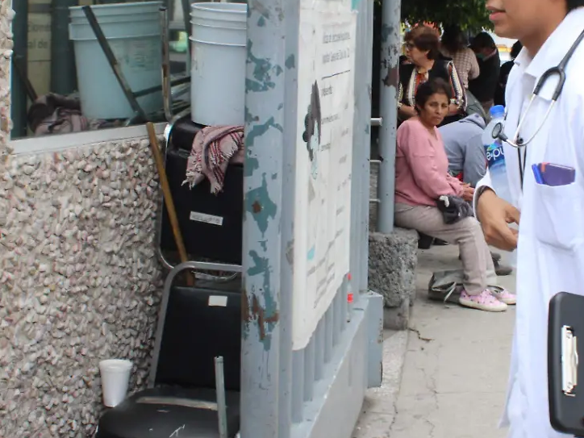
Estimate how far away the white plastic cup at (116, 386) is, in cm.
387.5
